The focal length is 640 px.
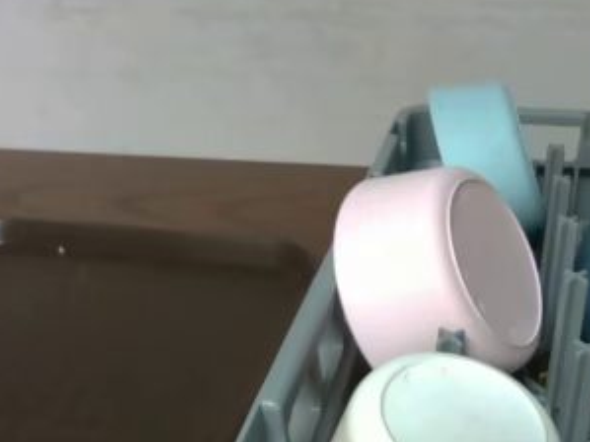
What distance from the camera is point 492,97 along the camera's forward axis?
1.218 ft

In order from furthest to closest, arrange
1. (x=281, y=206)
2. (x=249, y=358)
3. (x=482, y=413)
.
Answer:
(x=281, y=206) → (x=249, y=358) → (x=482, y=413)

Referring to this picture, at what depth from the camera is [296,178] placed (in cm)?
62.0

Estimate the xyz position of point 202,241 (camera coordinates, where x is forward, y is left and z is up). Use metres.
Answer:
(0.502, 0.067, -0.016)

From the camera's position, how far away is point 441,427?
152 millimetres

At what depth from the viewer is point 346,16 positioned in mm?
571

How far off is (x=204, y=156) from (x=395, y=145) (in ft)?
0.997

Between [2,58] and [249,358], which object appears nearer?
[249,358]

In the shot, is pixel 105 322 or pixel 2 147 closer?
pixel 105 322

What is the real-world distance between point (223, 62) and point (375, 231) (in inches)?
15.45

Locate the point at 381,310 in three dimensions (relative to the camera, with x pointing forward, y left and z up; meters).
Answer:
(0.261, -0.036, -0.037)

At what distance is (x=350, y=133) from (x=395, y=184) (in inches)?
12.98

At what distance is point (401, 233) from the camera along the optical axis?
0.269 meters

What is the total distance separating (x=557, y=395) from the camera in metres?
0.299

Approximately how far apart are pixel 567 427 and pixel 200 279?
29.0 cm

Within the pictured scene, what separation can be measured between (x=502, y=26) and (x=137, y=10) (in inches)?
12.94

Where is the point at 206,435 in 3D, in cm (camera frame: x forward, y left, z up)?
(32.9, 4.3, -10.8)

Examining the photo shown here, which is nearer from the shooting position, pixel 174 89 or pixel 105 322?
pixel 105 322

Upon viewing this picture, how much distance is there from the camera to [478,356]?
254 mm

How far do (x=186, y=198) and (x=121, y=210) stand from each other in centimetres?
5.4

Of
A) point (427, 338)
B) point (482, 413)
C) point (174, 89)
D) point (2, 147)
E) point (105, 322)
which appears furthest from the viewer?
point (2, 147)

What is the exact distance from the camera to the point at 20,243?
538 mm

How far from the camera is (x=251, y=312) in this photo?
0.423 metres
